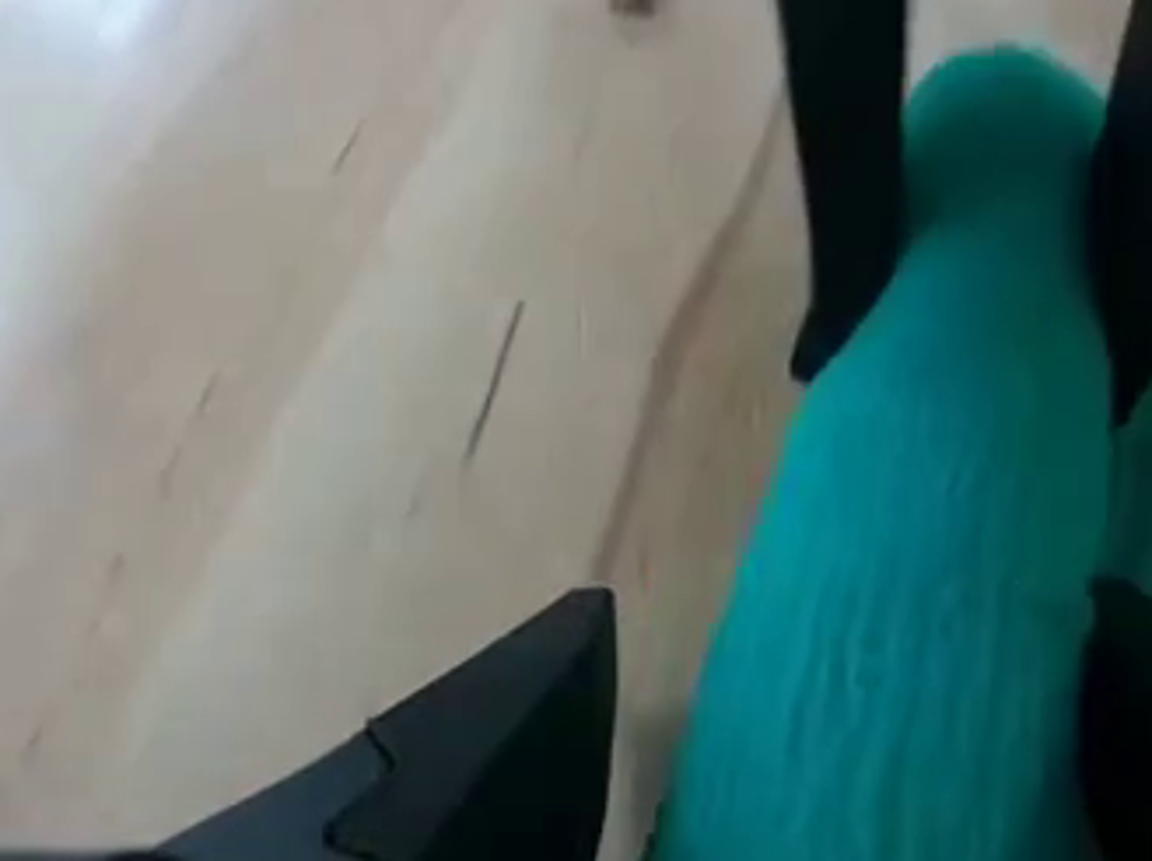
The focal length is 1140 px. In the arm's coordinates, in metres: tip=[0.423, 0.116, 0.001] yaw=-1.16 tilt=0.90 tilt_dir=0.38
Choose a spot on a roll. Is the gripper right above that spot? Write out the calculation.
Roll: pixel (908, 743)
Where the gripper would land: (826, 633)
Error right in the picture ≈ 0.004 m
Error up in the picture ≈ -0.016 m
Picture right, in the arm's axes = (cos(yaw), sin(yaw)) = (cos(-1.16), sin(-1.16)) = (0.399, -0.917)
Picture up, in the arm's axes = (-sin(yaw), cos(yaw)) = (0.917, 0.399)
Move = error right · picture right + error up · picture up = 0.004 · (0.399, -0.917) + (-0.016) · (0.917, 0.399) = (-0.013, -0.010) m
New position = tip + move = (0.423, 0.116) + (-0.013, -0.010) = (0.410, 0.106) m
Length of the move = √((-0.013)² + (-0.010)²) = 0.016 m
Lined up (within 0.02 m)? 0.016 < 0.02, so yes
